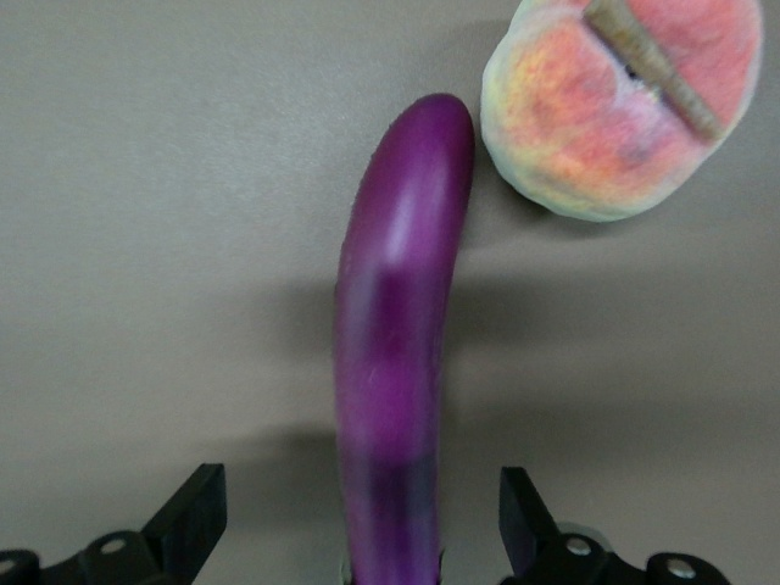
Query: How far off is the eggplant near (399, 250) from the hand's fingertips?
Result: ~7.9 centimeters
